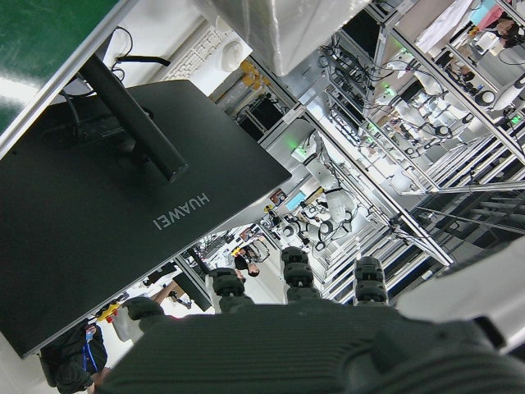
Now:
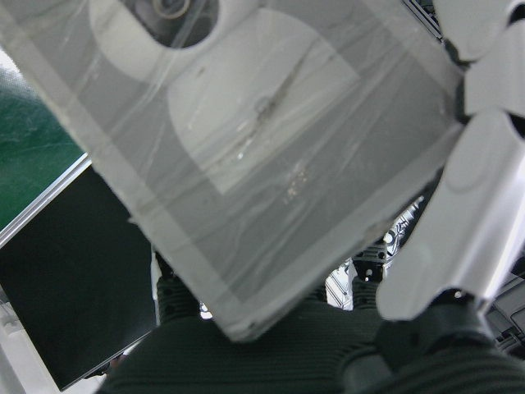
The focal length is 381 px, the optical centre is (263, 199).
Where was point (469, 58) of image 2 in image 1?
out of view
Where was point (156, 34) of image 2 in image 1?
out of view
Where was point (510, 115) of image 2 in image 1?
out of view
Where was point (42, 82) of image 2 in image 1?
out of view
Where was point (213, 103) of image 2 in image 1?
out of view
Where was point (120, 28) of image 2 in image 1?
out of view
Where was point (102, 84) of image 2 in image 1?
out of view
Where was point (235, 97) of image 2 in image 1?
out of view
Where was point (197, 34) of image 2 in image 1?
out of view
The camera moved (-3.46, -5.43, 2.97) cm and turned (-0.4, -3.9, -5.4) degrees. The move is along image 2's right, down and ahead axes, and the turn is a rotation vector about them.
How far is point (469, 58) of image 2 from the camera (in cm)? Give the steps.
In image 1: out of view, so can't triangulate
Depth: about 10.4 cm
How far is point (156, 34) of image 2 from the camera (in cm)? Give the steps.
In image 1: out of view, so can't triangulate
Depth: about 11.1 cm
